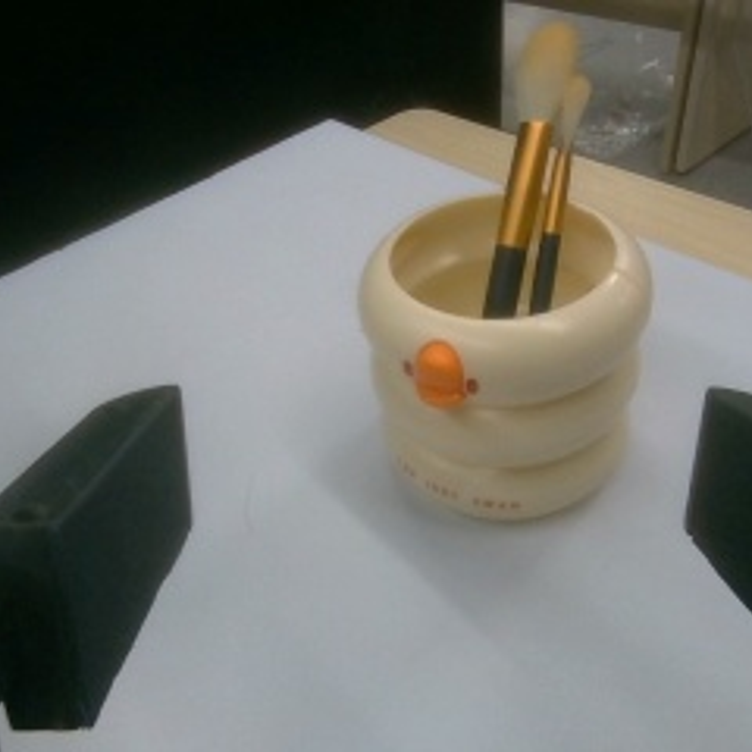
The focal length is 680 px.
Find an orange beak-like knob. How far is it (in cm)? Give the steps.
Location: (433, 374)
Opposite edges: (427, 346), (451, 407)
Span in the image = sqrt((451 - 427)**2 + (407 - 346)**2) = 66 px
Real span ~ 2.1 cm
Distance from the camera = focal length * real span / span in the image = 680 * 2.1 / 66 = 21.6 cm
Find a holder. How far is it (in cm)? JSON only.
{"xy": [502, 377], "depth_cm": 21.1}
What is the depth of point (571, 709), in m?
0.218
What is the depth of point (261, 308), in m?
0.400
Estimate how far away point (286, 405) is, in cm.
33.8
